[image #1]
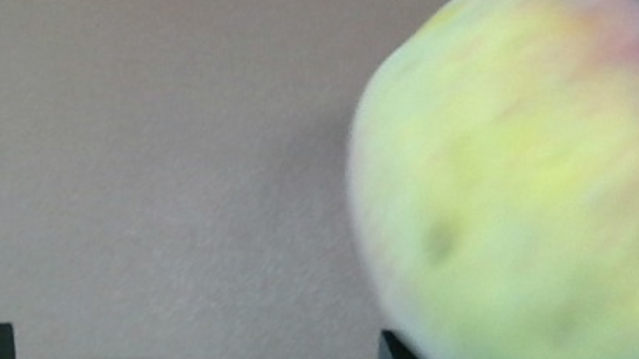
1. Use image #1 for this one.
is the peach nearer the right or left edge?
right
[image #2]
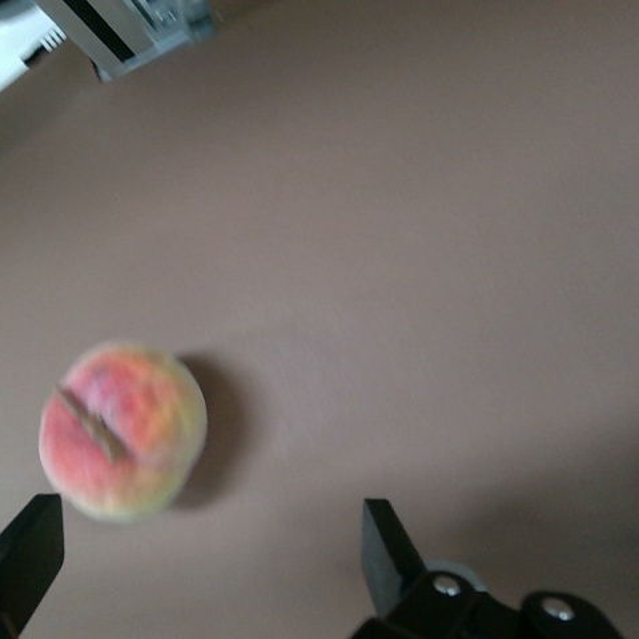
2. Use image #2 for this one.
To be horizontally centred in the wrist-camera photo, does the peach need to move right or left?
right
